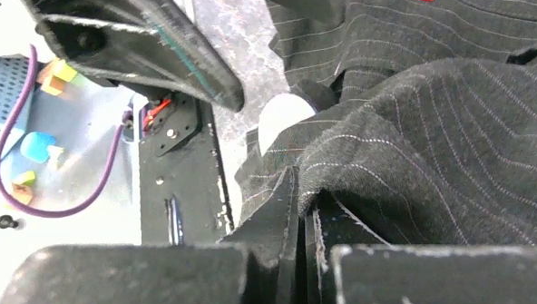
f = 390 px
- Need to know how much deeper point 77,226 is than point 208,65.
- Roughly 39.3 centimeters
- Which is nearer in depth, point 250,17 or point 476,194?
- Point 476,194
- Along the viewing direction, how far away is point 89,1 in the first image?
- Roughly 14.7 centimeters
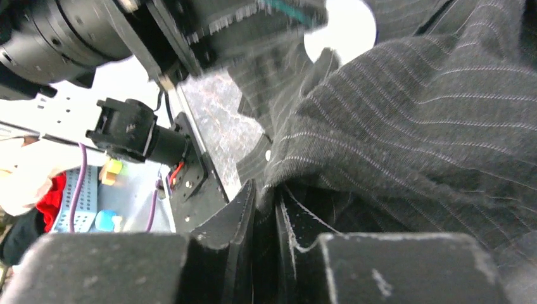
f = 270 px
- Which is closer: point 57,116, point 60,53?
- Point 60,53
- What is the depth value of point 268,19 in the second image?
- Roughly 15.5 centimeters
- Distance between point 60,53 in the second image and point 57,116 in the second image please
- Roughly 24.5 centimeters
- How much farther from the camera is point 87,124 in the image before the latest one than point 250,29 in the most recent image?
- 45.7 centimeters
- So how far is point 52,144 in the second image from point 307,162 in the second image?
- Roughly 81.5 centimeters
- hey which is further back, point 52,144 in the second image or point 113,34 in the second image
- Point 52,144 in the second image
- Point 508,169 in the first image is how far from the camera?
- Roughly 14.4 centimeters
